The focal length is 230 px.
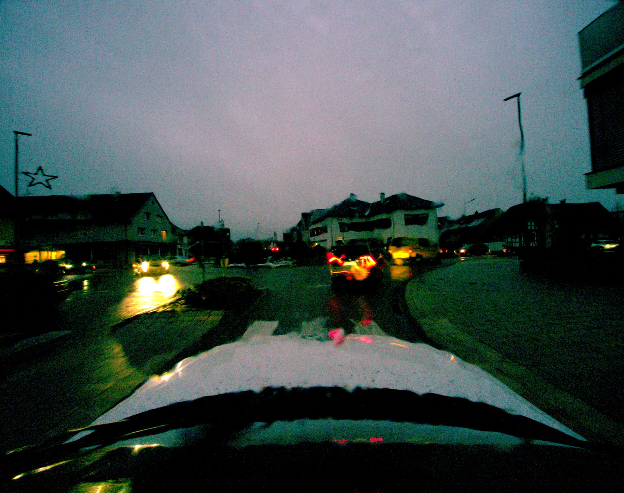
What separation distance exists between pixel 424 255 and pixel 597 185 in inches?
413

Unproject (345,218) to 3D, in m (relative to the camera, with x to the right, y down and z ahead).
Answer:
(5.37, -4.78, 43.10)

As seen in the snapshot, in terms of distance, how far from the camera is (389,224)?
38767 millimetres

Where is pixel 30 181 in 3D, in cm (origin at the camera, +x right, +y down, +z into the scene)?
(-1570, -345, 1281)

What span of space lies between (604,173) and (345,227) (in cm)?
3645

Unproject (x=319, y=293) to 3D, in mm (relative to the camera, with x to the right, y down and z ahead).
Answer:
(95, 1581, 7796)

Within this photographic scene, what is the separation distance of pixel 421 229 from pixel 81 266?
4550 centimetres

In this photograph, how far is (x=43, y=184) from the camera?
13.2 metres

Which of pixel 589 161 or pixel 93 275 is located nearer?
pixel 589 161

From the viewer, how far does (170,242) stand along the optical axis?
46.0 meters

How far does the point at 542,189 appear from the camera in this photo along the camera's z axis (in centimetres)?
1001

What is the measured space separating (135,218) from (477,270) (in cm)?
4483

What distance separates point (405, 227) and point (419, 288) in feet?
103

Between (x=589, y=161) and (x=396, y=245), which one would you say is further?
(x=396, y=245)

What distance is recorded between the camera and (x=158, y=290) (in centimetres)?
936

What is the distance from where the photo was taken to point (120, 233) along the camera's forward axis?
3568 cm

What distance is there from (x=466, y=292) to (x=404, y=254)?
10.5 m

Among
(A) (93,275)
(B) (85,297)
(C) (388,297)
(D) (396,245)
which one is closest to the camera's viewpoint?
(C) (388,297)

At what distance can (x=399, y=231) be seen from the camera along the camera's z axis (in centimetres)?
3661

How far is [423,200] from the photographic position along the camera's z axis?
125 ft

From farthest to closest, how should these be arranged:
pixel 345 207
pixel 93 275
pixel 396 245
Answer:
pixel 345 207 > pixel 93 275 > pixel 396 245

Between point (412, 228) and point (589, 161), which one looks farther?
point (412, 228)

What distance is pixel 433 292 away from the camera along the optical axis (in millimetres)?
6531
